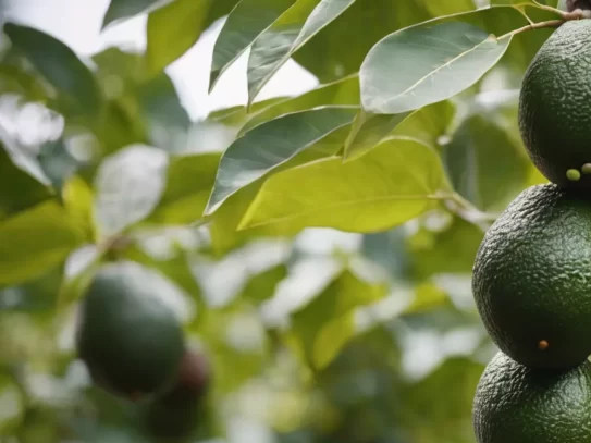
Question: Can you tell me whether the leaf @ (354, 189) or the green avocado @ (549, 278) is closer to the camera?
Answer: the green avocado

